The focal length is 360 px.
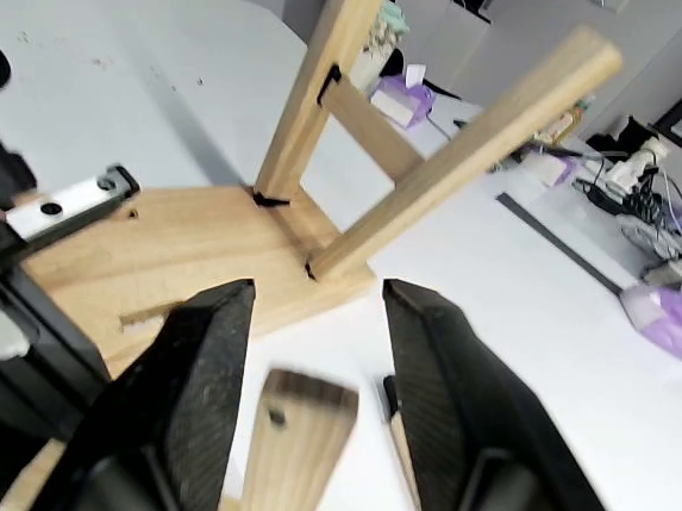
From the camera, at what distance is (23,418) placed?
0.104 metres

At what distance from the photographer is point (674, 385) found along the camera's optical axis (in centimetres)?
45.9

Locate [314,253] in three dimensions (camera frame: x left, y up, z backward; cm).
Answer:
(2.2, 0.2, -30.0)

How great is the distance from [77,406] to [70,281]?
0.104 meters

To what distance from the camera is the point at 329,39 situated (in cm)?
26.0

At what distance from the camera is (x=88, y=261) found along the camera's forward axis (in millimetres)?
205

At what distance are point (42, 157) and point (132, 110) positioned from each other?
11.7cm

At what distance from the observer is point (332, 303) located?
0.285m

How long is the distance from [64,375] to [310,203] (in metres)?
0.260

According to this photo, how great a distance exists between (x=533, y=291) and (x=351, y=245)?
12.95 inches

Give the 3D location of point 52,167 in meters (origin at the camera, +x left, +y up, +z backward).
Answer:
(0.217, 0.066, -0.269)

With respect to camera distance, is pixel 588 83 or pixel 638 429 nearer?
pixel 588 83

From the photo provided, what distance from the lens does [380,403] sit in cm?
25.0

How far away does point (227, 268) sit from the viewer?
247mm

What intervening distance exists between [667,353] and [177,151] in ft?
2.241

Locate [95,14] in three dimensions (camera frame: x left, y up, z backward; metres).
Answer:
(0.315, 0.309, -0.465)

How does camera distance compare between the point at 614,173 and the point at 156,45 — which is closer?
the point at 156,45

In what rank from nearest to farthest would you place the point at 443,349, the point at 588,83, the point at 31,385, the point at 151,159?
the point at 443,349 < the point at 31,385 < the point at 588,83 < the point at 151,159

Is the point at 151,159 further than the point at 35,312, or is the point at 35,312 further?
the point at 151,159

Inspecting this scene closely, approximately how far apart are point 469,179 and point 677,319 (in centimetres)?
49.6

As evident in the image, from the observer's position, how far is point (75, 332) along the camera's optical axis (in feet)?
0.393

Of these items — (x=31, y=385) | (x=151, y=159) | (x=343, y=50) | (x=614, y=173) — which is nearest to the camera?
(x=31, y=385)

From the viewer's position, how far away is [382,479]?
0.696 ft
